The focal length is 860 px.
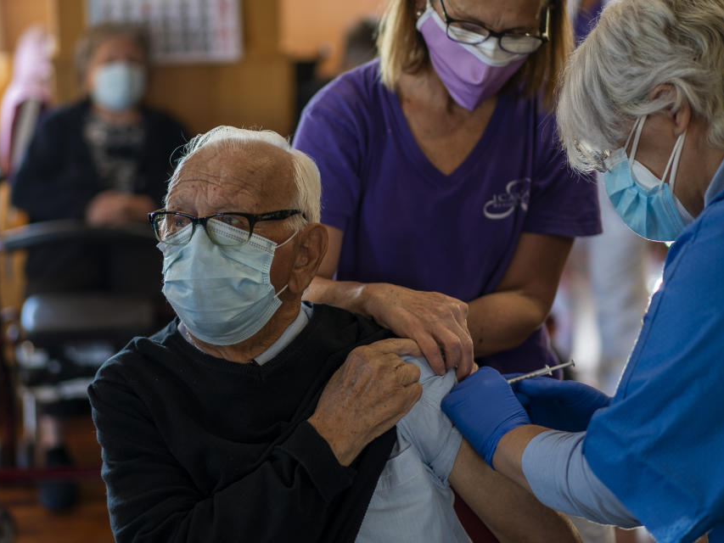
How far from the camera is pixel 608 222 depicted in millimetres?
3369

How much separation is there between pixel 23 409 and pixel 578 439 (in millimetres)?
3506

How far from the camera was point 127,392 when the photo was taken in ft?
4.35

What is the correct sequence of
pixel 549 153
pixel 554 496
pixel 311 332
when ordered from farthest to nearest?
1. pixel 549 153
2. pixel 311 332
3. pixel 554 496

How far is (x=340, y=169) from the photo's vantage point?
1.62m

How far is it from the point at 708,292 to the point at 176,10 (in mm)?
3144

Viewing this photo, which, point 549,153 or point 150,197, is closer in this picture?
point 549,153

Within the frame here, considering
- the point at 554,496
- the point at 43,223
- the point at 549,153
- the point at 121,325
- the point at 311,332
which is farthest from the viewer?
the point at 43,223

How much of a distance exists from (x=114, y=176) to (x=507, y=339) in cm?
226

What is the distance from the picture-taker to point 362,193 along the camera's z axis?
1659 millimetres

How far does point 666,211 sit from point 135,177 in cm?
262

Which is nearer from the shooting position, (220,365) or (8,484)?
(220,365)

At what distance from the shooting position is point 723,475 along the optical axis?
1.01 metres

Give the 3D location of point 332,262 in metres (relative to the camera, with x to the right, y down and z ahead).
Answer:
(-0.06, -0.02, 1.63)

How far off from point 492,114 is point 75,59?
8.33ft

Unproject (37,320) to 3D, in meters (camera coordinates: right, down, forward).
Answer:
(-1.03, 0.15, 2.73)

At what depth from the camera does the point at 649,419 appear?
1047mm

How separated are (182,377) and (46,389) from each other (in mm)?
1924

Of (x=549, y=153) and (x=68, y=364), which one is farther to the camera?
(x=68, y=364)

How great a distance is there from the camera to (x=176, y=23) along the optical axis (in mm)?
3690

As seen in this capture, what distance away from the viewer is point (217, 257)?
1314 millimetres

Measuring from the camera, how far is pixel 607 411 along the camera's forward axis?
1.09 meters

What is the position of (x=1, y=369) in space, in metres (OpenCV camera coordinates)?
(-1.27, 0.34, 3.04)
